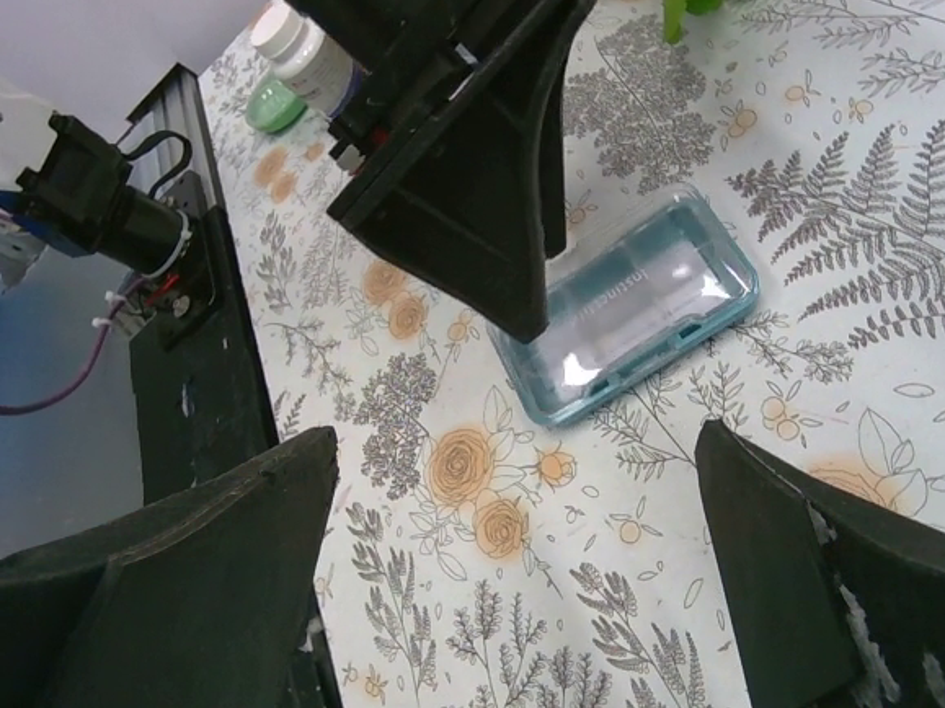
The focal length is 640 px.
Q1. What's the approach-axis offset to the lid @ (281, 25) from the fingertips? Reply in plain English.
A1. 0.368 m along the approach axis.

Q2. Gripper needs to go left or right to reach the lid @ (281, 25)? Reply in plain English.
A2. For the lid @ (281, 25), it's left.

